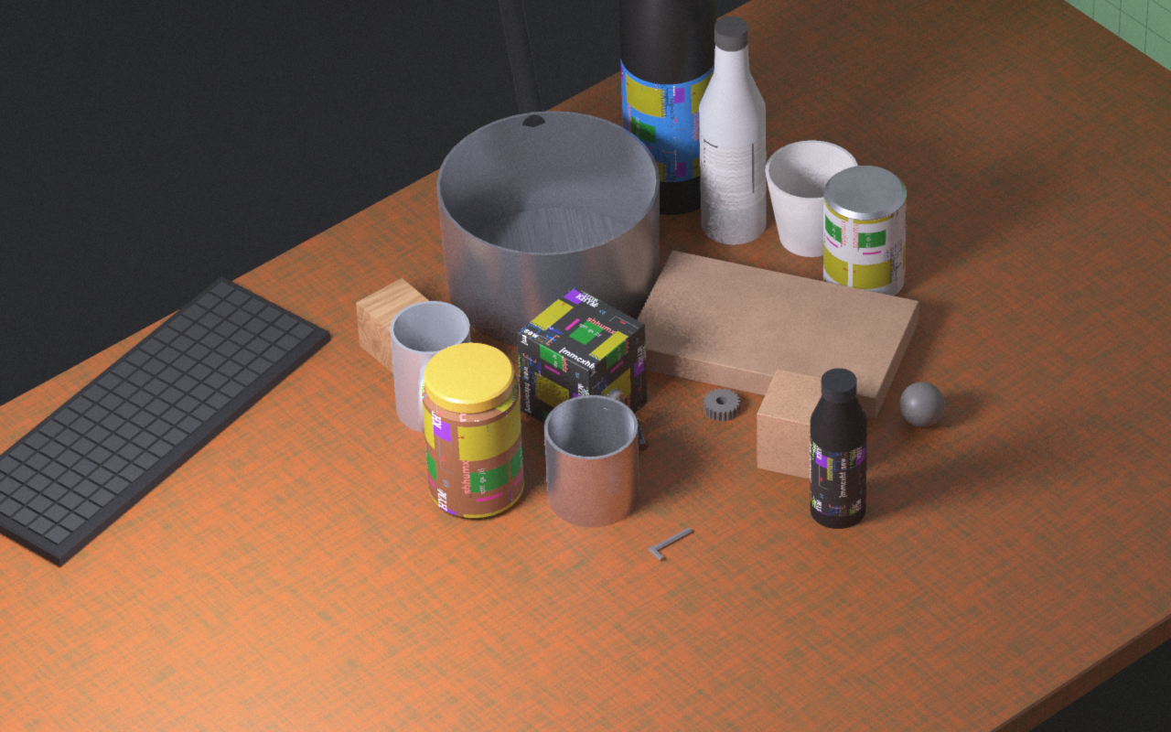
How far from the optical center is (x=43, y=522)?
4.033 meters

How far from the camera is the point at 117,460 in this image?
4.088 m

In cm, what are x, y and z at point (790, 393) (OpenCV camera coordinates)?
(17.8, 2.4, 405.3)

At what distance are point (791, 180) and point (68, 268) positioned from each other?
1.243 m

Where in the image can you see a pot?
(545, 209)

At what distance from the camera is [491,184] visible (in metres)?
4.300

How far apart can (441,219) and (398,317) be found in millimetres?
135

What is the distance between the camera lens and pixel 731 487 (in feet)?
13.332

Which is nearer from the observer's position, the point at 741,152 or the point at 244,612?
the point at 244,612

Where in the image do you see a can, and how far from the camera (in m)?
(864,230), 4.167 m

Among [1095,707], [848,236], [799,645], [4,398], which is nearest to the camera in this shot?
[799,645]

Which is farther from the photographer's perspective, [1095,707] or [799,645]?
[1095,707]

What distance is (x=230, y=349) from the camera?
164.98 inches

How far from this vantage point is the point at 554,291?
4.153 m

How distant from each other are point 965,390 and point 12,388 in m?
1.375

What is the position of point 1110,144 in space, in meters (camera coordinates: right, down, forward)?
(0.492, -0.208, 4.390)

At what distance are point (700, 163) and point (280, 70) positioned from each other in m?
1.345

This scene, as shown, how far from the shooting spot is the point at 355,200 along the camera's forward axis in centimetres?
534.2

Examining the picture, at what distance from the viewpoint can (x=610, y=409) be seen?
13.249 ft
